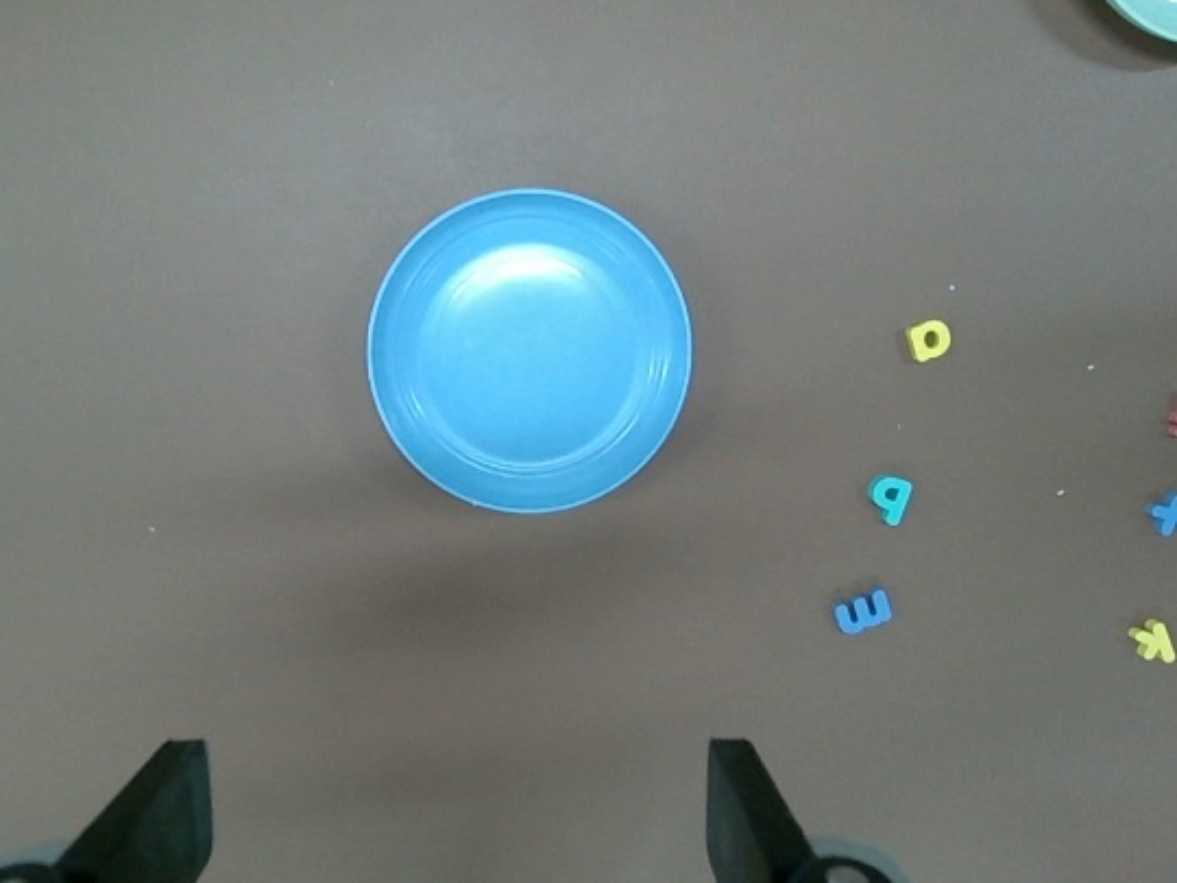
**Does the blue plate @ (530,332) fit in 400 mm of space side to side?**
yes

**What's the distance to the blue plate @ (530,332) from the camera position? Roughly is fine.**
530 mm

